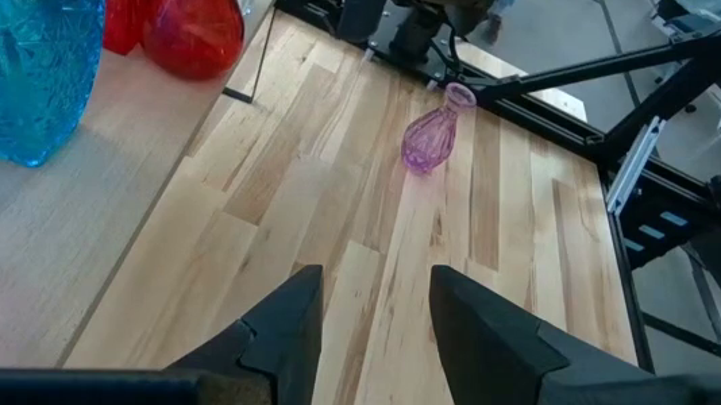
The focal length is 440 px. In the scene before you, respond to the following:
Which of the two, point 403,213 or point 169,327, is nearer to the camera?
point 169,327

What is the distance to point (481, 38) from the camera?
9.580 feet

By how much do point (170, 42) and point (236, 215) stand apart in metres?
0.186

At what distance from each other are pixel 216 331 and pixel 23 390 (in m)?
0.337

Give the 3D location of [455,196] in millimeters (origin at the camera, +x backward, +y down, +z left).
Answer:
(-556, -8, -119)

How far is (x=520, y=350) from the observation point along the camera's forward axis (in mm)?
66

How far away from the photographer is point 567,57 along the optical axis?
326.2 centimetres

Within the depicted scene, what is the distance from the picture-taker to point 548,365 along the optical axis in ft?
0.201

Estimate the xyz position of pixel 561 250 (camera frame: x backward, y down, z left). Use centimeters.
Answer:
(-57.0, 6.2, -25.7)

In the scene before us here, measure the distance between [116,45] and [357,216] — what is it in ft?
0.908

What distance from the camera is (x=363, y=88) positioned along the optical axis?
61.9 centimetres

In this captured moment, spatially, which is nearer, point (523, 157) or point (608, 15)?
point (523, 157)

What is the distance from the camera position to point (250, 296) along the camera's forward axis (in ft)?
1.231

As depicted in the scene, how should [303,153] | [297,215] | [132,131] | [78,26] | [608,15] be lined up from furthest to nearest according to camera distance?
[608,15], [303,153], [297,215], [132,131], [78,26]

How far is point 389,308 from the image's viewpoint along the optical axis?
421mm

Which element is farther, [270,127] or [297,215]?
[270,127]

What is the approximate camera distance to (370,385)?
1.210 feet

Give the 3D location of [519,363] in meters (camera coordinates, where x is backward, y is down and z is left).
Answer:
(-0.065, 0.024, -0.023)

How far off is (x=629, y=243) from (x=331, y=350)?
694 mm

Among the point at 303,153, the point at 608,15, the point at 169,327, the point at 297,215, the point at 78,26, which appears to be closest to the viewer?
the point at 78,26

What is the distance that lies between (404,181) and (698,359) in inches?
82.47

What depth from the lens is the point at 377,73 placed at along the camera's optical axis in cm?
65.5

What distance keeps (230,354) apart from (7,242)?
0.191 metres
